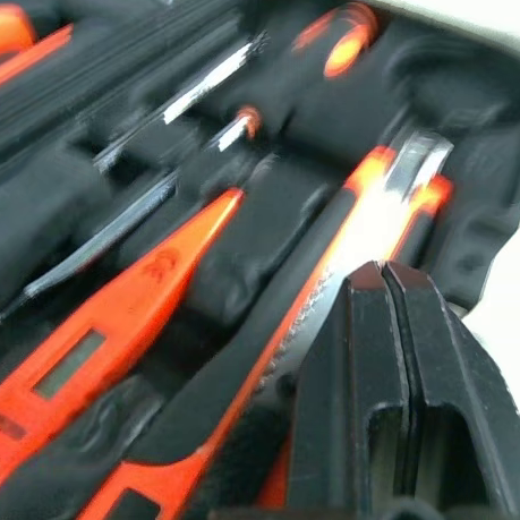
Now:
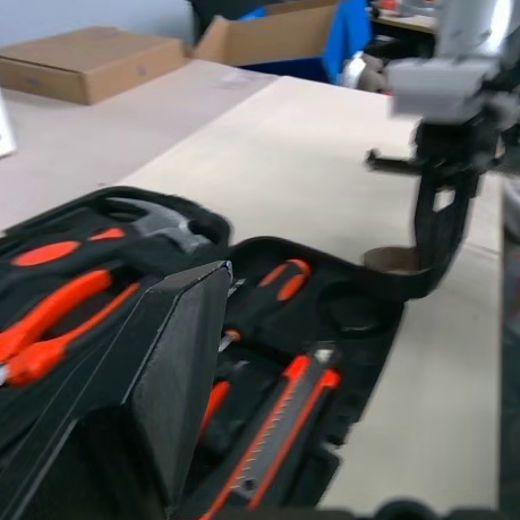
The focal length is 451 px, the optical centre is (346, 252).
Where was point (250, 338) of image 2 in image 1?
[282, 124]
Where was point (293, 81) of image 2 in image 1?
out of view
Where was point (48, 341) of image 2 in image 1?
out of view
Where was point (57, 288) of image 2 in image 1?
out of view
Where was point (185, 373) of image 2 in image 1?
on the gripper
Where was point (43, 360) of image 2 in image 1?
out of view
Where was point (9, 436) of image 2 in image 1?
out of view
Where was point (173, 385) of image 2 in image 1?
on the gripper
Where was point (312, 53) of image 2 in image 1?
out of view
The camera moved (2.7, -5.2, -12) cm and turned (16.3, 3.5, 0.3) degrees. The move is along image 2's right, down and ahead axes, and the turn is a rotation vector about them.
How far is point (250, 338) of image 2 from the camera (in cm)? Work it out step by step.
Same point in image 1: (282, 124)
Lens distortion: small
With the camera's turn undone = (282, 124) rotated by (-16.3, -3.5, -0.3) degrees = (256, 255)
Disparity in y = 255 - 338 = -83 px
Pixels from centre = 255 - 252 = 3 px
Depth = (focal length * move down - pixels from centre * move ahead) / disparity = (451 * (-5.2) - 3 * (-12)) / (-83) = (-2345.2 - (-36)) / (-83) = -2309.2 / (-83) = 27.8 cm
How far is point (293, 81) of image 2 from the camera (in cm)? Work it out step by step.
Same point in image 1: out of view, so can't triangulate
Estimated depth ~ 78.1 cm
